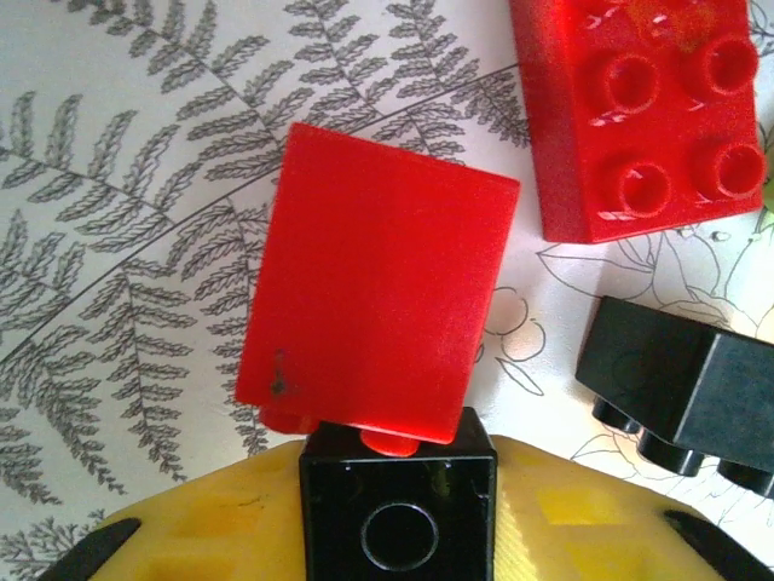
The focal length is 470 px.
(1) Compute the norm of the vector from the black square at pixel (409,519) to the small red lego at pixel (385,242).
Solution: 0.048 m
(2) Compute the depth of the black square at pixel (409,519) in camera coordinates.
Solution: 0.079 m
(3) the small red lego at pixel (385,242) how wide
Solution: 0.031 m
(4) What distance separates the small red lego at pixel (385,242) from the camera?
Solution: 0.063 m
